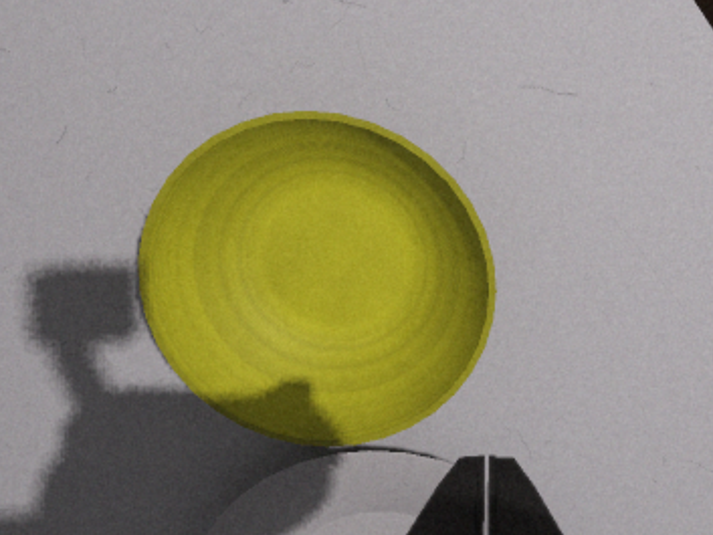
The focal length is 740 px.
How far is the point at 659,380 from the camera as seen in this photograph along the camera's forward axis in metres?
0.34

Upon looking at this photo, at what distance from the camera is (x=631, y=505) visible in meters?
0.36

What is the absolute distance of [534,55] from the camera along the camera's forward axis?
296mm

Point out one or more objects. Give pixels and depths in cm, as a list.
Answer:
- bowl (318, 279): 34.1 cm

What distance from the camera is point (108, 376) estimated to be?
379 mm

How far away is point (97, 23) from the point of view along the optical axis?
32.2 centimetres

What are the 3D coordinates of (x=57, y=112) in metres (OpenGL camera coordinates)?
(-0.125, 0.068, -0.338)

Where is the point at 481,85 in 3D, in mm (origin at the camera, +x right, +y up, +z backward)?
(53, 76, -304)

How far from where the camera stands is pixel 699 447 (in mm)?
343

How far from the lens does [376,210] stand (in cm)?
32.5

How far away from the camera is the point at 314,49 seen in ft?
1.02
